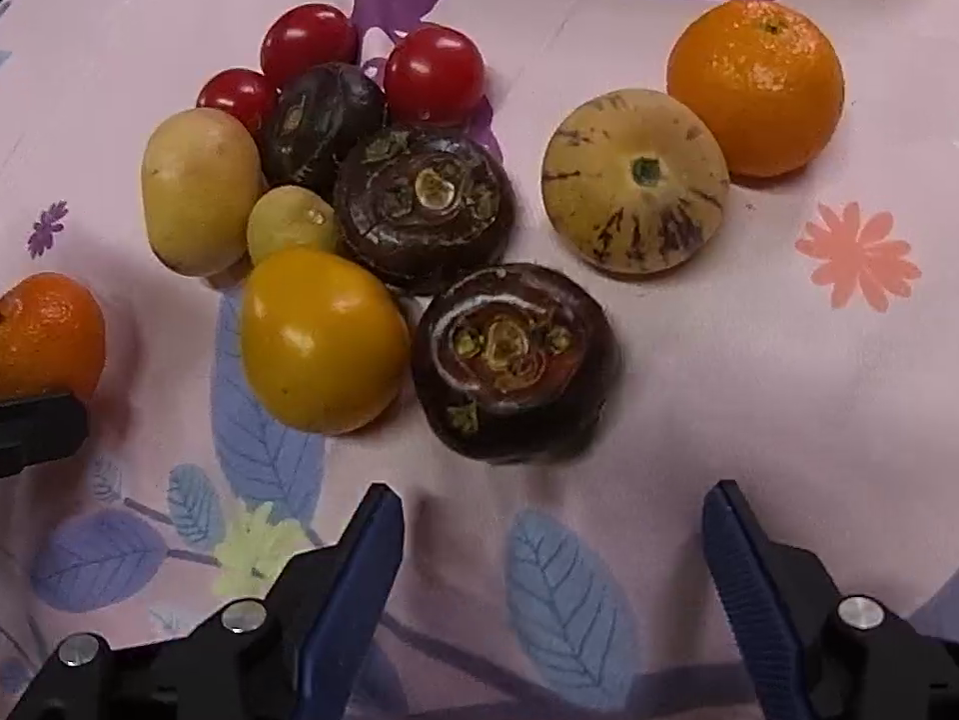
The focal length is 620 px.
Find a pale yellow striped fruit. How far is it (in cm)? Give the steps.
Location: (635, 194)
Opposite edges: (582, 105), (687, 262)
Size in pixels = sqrt((687 - 582)^2 + (262 - 105)^2) = 189 px
Physical size ≈ 4.1 cm
Distance from the camera = focal length * physical size / size in pixels = 620 * 4.1 / 189 = 13.4 cm
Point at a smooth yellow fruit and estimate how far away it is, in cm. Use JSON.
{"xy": [201, 203], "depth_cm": 13.2}
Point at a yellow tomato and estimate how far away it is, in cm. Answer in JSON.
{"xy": [322, 339], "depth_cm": 11.8}
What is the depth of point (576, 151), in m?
0.126
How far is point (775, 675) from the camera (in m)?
0.073
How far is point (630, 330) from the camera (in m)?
0.142
